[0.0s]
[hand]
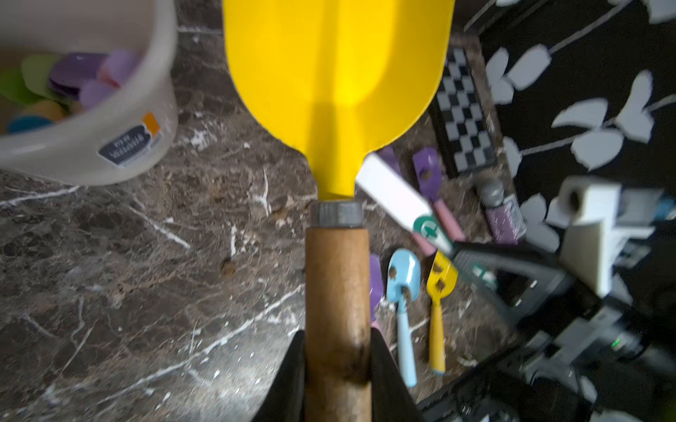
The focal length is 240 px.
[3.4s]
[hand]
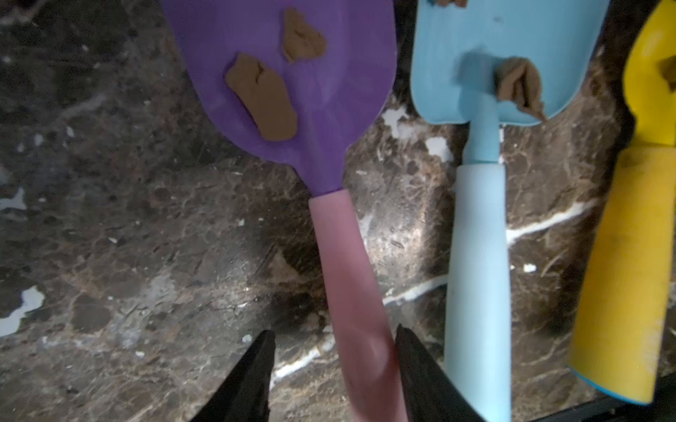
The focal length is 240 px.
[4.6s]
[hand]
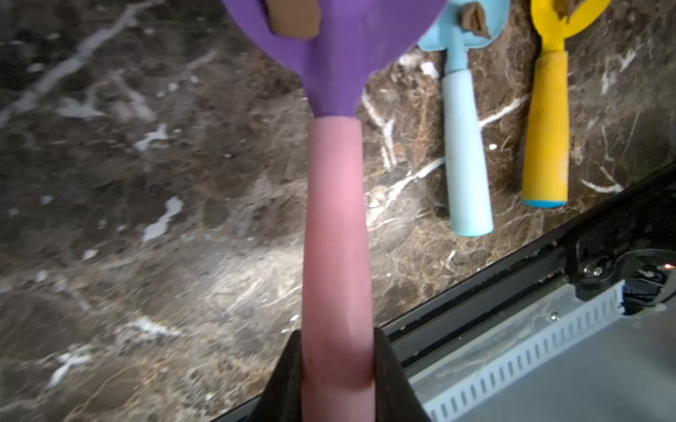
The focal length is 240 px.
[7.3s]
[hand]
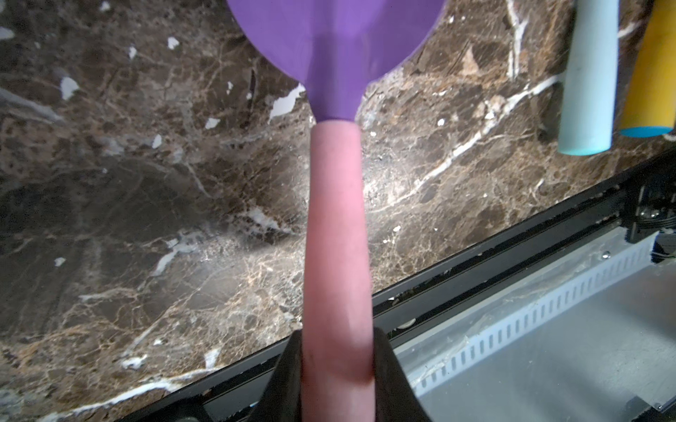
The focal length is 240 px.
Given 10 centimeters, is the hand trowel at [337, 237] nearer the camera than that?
yes
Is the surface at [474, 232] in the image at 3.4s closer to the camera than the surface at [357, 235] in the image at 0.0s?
no
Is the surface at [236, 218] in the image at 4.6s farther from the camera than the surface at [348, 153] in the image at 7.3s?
yes
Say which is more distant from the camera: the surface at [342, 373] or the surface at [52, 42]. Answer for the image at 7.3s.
the surface at [52, 42]
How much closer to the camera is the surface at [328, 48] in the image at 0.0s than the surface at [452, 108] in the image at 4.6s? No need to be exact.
8 centimeters
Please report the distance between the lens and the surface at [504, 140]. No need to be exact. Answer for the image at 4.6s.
19 centimeters
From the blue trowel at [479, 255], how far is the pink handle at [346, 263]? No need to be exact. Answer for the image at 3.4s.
5 centimeters
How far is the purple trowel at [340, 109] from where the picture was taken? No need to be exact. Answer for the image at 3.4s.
9 centimeters
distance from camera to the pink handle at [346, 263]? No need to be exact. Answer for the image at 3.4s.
9 centimeters
